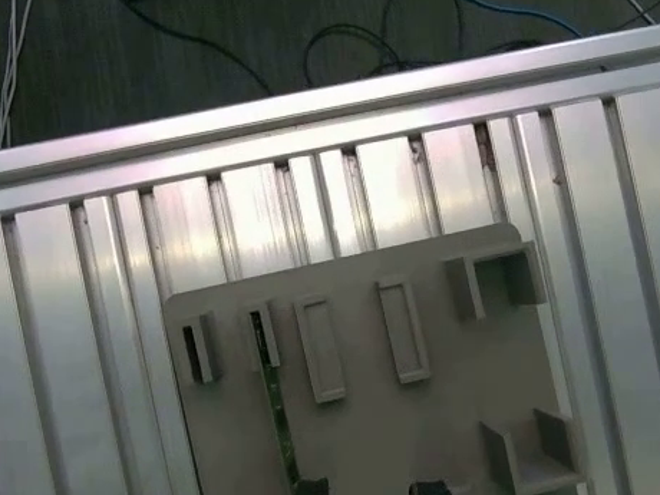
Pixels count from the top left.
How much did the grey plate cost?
I can't tell the plate's price from a photo.
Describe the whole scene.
A grey plate with several raised slots and brackets rests on a silvery, grooved metal surface. A thin green board stands in one of the slots. Beyond the metal edge, dark and blue cables lie against a dark background.
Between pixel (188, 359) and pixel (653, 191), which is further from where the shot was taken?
pixel (653, 191)
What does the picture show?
It shows a grey plate with raised holders, one with a thin green board in it, on a grooved metal surface with cables behind.
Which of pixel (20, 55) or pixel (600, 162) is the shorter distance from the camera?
pixel (600, 162)
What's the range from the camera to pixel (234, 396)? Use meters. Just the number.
0.312
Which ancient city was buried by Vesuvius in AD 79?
Pompeii was buried by the eruption of Vesuvius in AD 79.
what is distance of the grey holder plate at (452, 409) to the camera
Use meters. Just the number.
0.315
